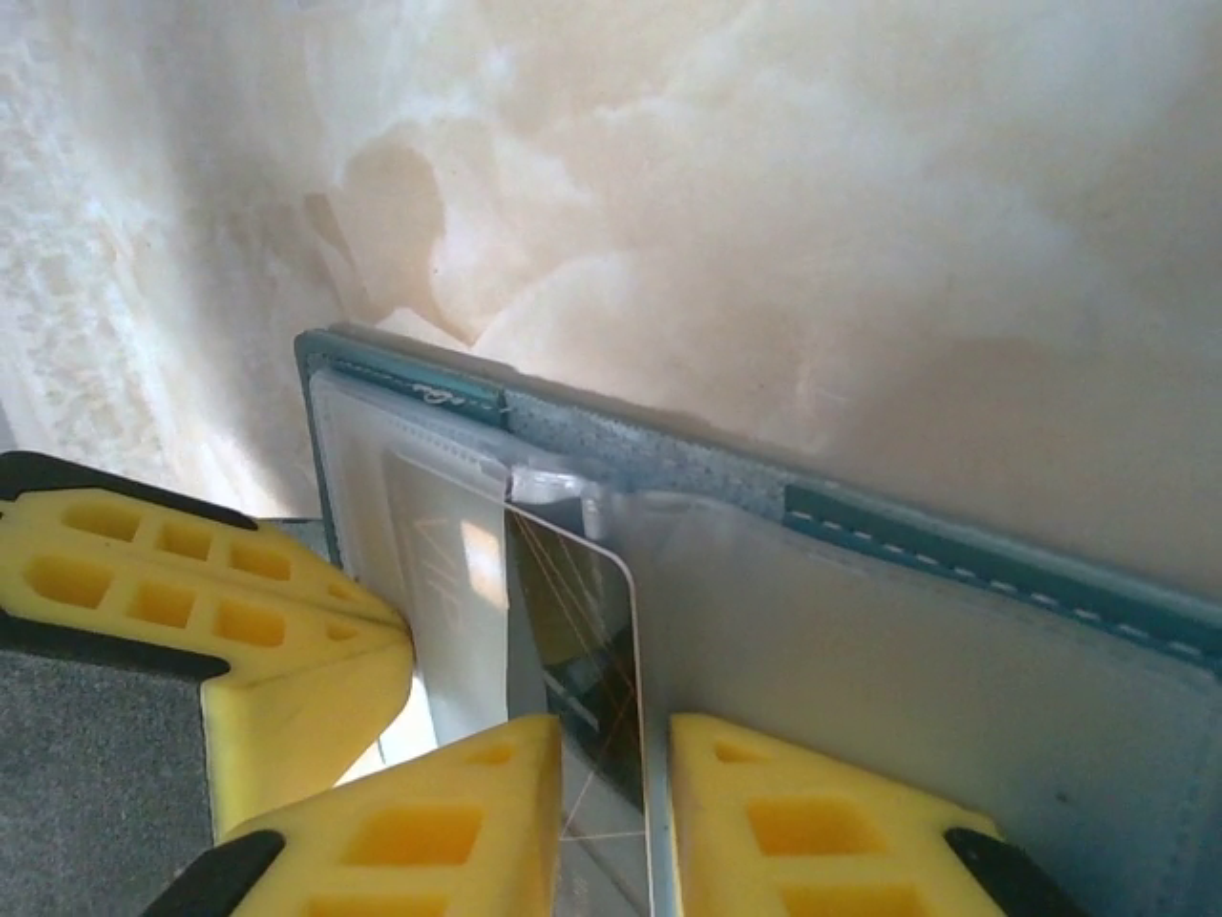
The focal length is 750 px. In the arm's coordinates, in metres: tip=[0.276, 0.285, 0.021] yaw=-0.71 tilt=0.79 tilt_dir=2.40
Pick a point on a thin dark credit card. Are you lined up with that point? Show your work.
Thin dark credit card: at (575, 633)
Going straight down, the gripper lands at: (622, 746)
Error right in the picture: about -0.009 m
Error up in the picture: about 0.013 m
Picture right, in the arm's axes = (cos(yaw), sin(yaw)) = (cos(-0.71), sin(-0.71)) = (0.758, -0.652)
Picture up, in the arm's axes = (-sin(yaw), cos(yaw)) = (0.652, 0.758)
Move = error right * picture right + error up * picture up = -0.009 * (0.758, -0.652) + 0.013 * (0.652, 0.758) = (0.002, 0.016) m
Target = tip + move = (0.276, 0.285) + (0.002, 0.016) = (0.278, 0.301) m
Length of the move = sqrt(0.002^2 + 0.016^2) = 0.016 m
Lined up (within 0.02 m)? 0.016 < 0.02, so yes
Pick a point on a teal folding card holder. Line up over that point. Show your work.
Teal folding card holder: at (955, 554)
Going straight down, the gripper lands at: (622, 746)
Error right in the picture: about 0.031 m
Error up in the picture: about 0.039 m
Picture right, in the arm's axes = (cos(yaw), sin(yaw)) = (cos(-0.71), sin(-0.71)) = (0.758, -0.652)
Picture up, in the arm's axes = (-sin(yaw), cos(yaw)) = (0.652, 0.758)
Move = error right * picture right + error up * picture up = 0.031 * (0.758, -0.652) + 0.039 * (0.652, 0.758) = (0.049, 0.009) m
Target = tip + move = (0.276, 0.285) + (0.049, 0.009) = (0.325, 0.294) m
Length of the move = sqrt(0.049^2 + 0.009^2) = 0.050 m
Lined up before moving (within 0.02 m)? 0.050 >= 0.02, so no
